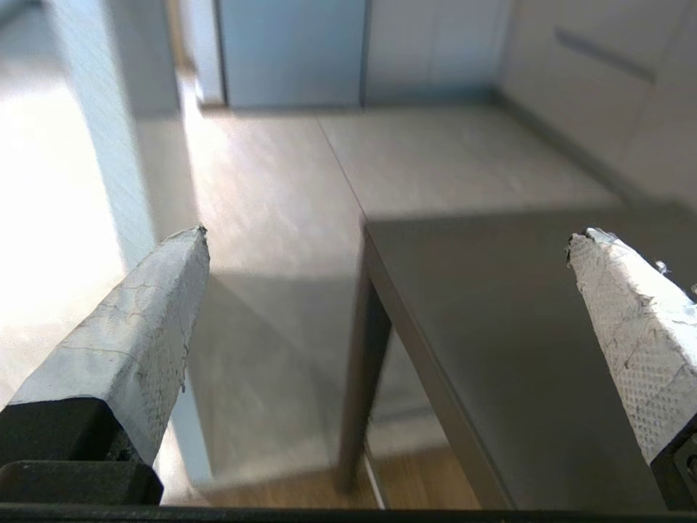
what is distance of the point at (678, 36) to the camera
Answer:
The distance between the lens and the point at (678, 36) is 1.40 m.
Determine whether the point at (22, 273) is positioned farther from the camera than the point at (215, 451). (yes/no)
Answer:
Yes
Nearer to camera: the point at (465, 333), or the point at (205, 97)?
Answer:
In this photo, of the point at (465, 333) and the point at (205, 97), the one closer to the camera is the point at (465, 333).
